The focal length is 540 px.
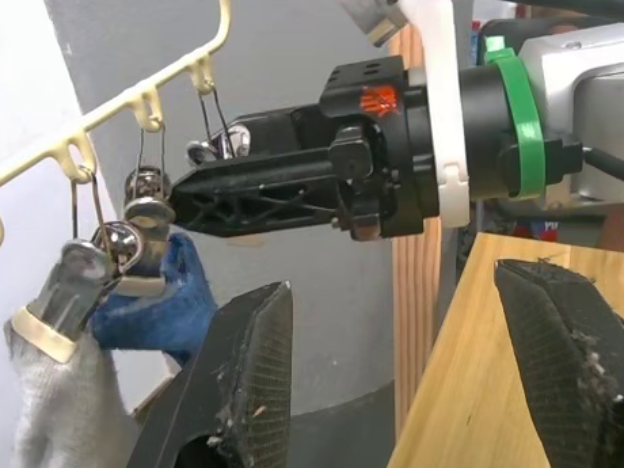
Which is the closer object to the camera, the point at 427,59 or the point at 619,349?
the point at 619,349

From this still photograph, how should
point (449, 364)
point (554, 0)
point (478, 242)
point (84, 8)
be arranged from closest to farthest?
point (554, 0)
point (449, 364)
point (478, 242)
point (84, 8)

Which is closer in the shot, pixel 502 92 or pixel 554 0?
pixel 554 0

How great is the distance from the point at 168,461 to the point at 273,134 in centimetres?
15.3

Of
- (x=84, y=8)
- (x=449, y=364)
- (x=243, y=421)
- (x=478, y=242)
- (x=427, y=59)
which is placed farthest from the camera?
(x=84, y=8)

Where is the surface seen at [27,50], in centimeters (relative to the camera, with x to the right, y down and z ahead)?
(-42.9, -27.6, 85.9)

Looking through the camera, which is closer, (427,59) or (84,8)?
(427,59)

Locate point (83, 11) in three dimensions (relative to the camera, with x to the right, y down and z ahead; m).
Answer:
(-0.318, -0.311, 0.791)

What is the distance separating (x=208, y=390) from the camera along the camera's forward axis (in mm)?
70

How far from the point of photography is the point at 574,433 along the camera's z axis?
2.64 inches

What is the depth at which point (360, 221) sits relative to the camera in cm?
17.5

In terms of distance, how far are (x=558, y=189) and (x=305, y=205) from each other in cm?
8.5

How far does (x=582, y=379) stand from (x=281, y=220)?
5.16 inches

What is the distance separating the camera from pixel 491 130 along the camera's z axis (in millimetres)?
165

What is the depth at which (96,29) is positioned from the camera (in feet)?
2.614

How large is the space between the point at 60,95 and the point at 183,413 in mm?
922

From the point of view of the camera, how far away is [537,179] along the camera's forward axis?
0.530 ft

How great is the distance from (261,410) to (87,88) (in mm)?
873

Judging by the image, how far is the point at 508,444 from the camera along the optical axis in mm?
329

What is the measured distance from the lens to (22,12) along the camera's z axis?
84.3 cm

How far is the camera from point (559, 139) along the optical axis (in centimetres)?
16.1

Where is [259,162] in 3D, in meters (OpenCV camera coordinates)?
(-0.017, -0.023, 0.179)
